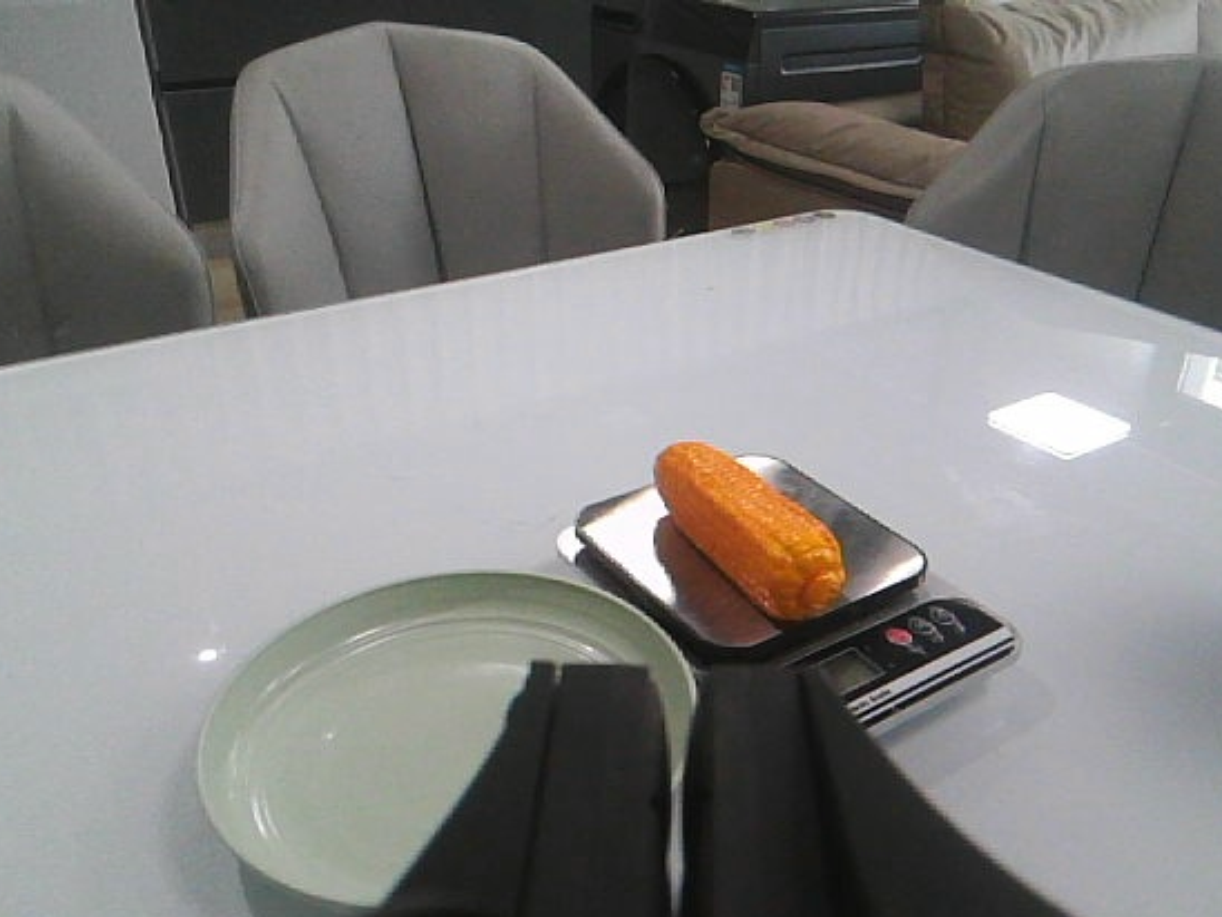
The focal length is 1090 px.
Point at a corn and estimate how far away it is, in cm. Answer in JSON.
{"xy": [754, 534], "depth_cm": 48.6}
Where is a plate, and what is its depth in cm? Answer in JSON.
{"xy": [348, 737], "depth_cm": 45.7}
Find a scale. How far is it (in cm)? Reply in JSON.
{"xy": [904, 641], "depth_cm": 50.1}
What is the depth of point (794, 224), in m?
1.164
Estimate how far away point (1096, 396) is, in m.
0.801
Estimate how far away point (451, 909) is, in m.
0.072
